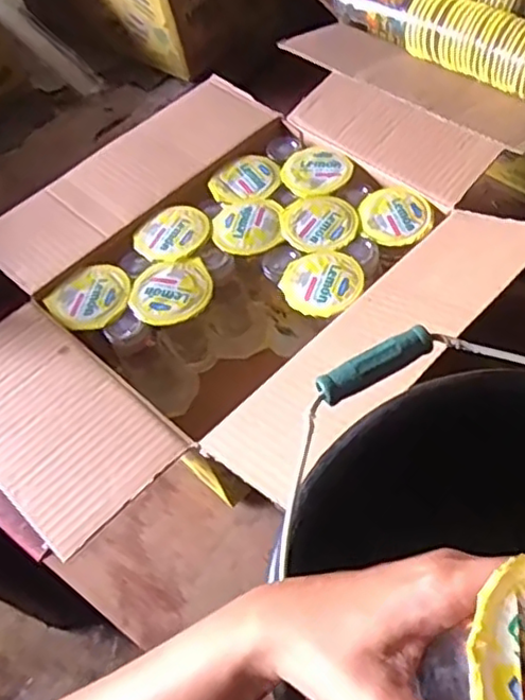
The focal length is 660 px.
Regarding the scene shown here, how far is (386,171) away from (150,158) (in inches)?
10.26

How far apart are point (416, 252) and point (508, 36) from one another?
11.04 inches

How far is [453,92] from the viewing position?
27.35 inches

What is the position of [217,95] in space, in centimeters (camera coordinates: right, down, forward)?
(-4.7, -28.8, 75.6)

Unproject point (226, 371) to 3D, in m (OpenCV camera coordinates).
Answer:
(-0.035, 0.023, 0.725)

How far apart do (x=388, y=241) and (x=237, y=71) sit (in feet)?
1.594

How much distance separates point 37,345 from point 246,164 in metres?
0.285

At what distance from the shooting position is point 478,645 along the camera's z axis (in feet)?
0.660

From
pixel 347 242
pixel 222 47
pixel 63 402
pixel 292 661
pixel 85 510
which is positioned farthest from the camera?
pixel 222 47

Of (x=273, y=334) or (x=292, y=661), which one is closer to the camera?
(x=292, y=661)

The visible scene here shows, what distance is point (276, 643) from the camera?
266 mm

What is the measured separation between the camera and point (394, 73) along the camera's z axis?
722 millimetres

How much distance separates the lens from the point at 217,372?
28.49 inches

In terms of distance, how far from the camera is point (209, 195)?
0.702 metres

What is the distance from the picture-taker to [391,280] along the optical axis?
1.901ft

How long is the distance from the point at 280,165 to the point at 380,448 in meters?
0.399

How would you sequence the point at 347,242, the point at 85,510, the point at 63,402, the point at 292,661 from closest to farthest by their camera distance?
the point at 292,661, the point at 85,510, the point at 63,402, the point at 347,242

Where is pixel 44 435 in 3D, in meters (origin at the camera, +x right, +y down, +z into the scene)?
(-0.171, 0.067, 0.562)

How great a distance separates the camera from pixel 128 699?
30.3 centimetres

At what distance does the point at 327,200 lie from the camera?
66.8 centimetres

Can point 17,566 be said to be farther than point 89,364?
Yes

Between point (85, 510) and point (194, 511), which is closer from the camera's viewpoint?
point (85, 510)

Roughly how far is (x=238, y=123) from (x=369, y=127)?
5.87 inches
